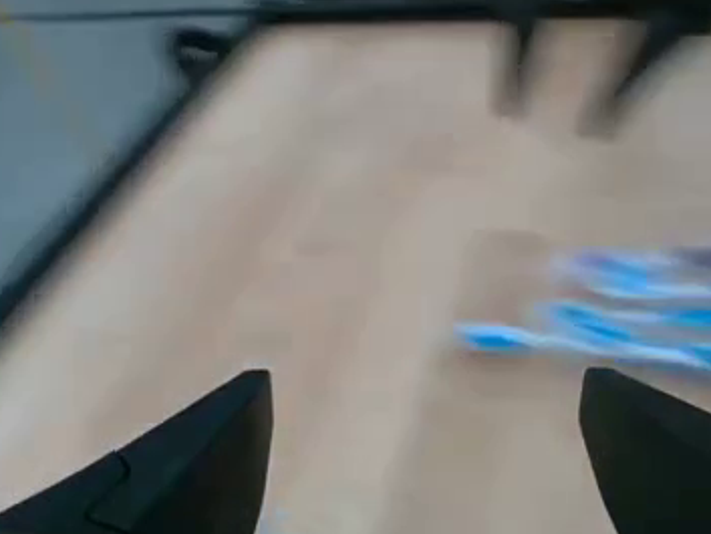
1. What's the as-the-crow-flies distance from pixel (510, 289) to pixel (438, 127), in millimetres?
I'd say 180 mm.
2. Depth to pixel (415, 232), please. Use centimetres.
It's about 44.3 cm away.
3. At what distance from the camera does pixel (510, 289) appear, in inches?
Somewhere near 15.4 in.
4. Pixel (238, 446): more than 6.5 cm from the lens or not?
yes
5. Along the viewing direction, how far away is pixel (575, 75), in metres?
I'd estimate 0.528 m.
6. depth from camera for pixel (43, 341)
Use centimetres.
Maybe 44.9 cm.
